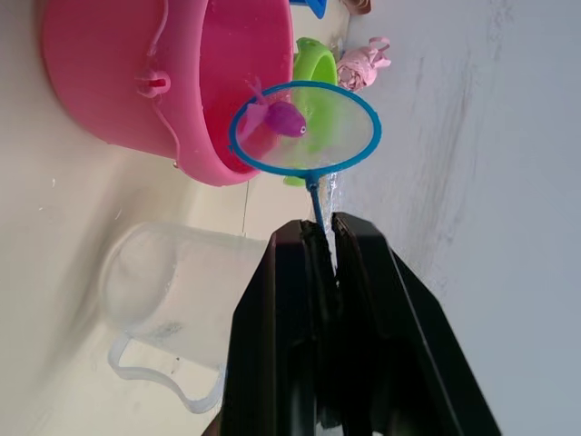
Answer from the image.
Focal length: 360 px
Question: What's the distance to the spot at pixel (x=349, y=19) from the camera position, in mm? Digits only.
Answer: 656

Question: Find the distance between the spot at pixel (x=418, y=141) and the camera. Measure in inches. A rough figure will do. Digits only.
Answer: 26

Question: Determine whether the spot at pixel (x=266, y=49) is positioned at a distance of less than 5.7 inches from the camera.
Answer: no

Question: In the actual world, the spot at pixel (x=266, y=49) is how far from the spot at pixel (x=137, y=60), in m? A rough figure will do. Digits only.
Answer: 0.09

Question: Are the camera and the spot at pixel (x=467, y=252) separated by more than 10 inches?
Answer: yes

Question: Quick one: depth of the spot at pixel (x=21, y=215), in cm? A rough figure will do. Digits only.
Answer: 17

